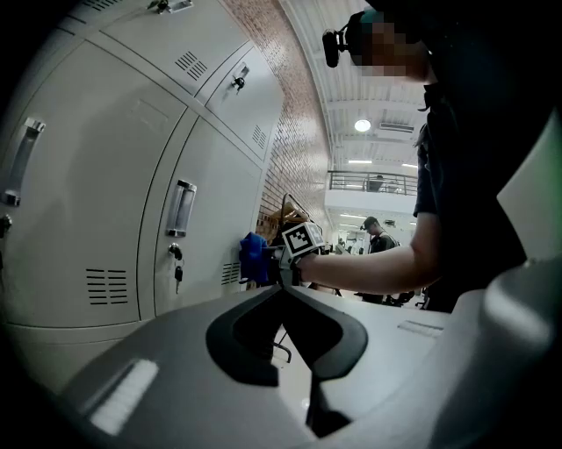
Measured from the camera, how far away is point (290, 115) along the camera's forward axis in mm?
1509

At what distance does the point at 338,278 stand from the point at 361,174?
16.821 ft

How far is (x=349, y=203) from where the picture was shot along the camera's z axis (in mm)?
3957

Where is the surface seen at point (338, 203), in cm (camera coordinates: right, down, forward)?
(185.2, -62.5, 408.4)

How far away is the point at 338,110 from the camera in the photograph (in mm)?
3112

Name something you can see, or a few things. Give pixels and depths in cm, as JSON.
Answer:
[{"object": "cloth", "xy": [253, 255], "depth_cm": 32.9}, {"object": "door", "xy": [211, 201], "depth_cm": 27.8}]

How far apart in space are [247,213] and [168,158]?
0.835 feet

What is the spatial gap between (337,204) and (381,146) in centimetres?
270.3

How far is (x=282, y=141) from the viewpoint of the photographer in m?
1.415

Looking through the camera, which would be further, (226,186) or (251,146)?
(251,146)

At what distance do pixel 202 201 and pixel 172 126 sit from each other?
0.160m

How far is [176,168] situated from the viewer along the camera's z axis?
0.195 meters

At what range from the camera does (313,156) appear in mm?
2699

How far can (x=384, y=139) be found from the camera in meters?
3.386

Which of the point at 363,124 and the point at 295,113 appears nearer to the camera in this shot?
the point at 295,113

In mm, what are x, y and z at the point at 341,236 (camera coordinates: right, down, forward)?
(2136, 477, 4495)

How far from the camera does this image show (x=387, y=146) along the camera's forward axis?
11.492 feet

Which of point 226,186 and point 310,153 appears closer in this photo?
point 226,186
